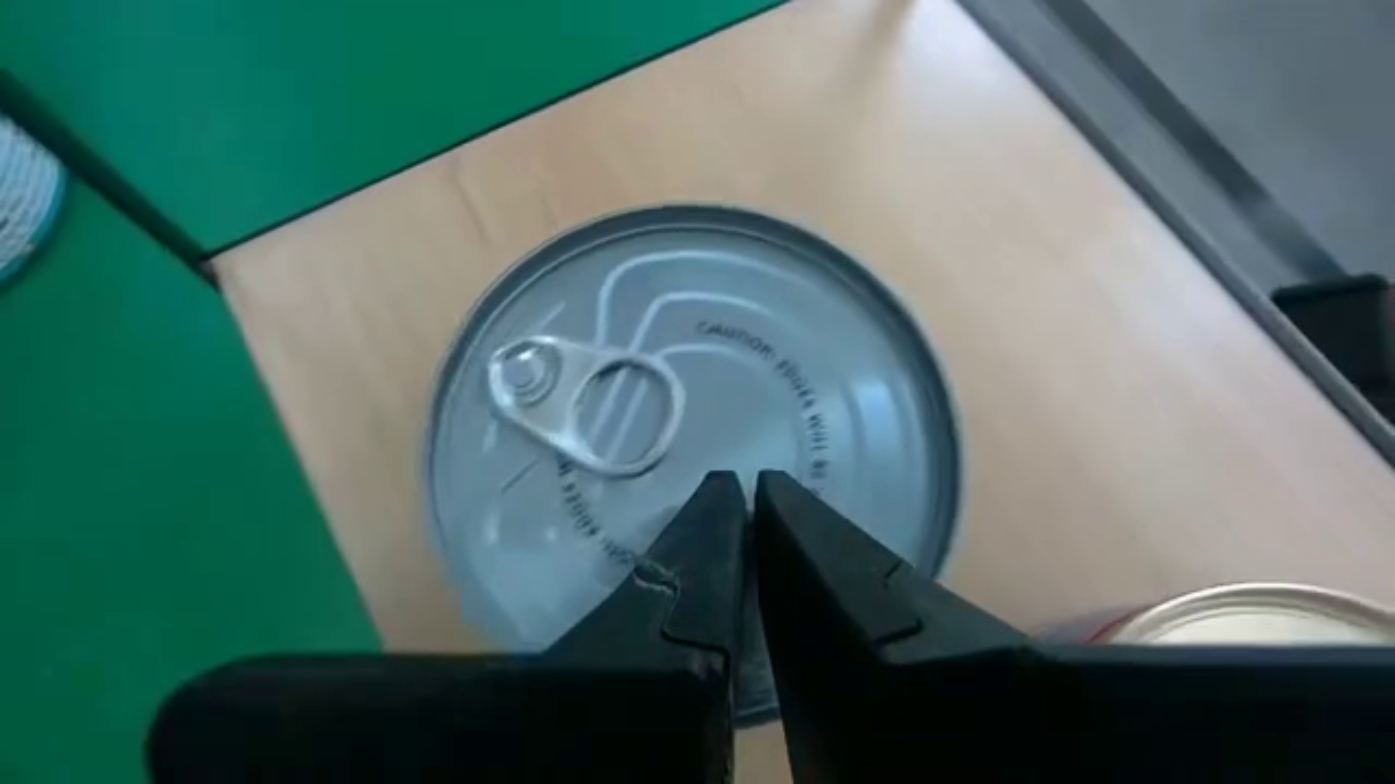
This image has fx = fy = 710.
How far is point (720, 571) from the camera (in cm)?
7.3
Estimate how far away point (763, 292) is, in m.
0.123
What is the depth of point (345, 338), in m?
0.149
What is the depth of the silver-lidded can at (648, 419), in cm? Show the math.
Physical size ≈ 8.6 cm
Edges: (428, 460), (936, 366)
Apparent size = √((936 - 428)² + (460 - 366)²) = 517 px
Depth = focal length · physical size / apparent size = 710 · 8.6 / 517 = 11.8 cm
